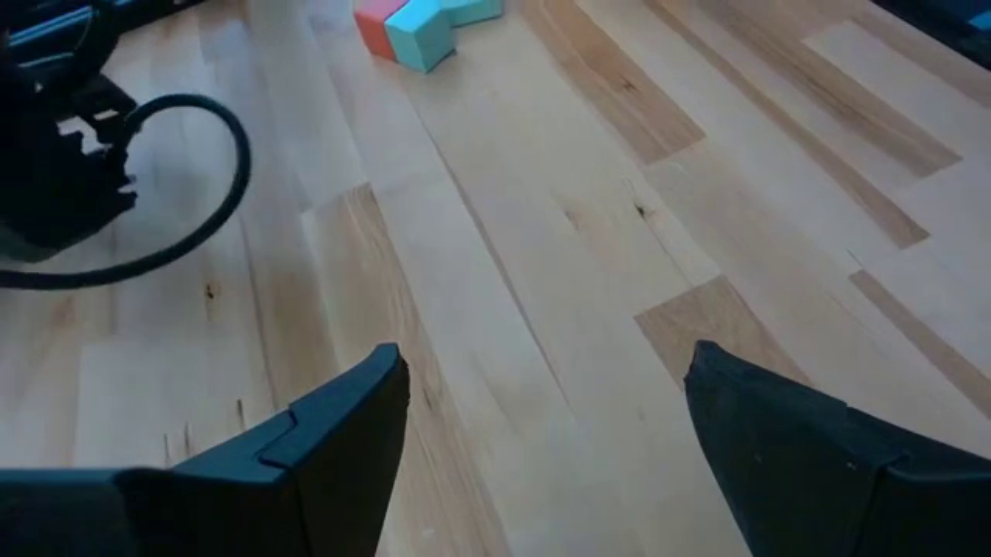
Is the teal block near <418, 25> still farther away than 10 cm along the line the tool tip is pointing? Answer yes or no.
yes
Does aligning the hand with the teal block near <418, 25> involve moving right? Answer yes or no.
no
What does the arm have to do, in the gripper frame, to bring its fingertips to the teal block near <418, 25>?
left 6.2 cm, up 10.1 cm, forward 25.6 cm
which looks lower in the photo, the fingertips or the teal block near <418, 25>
the fingertips
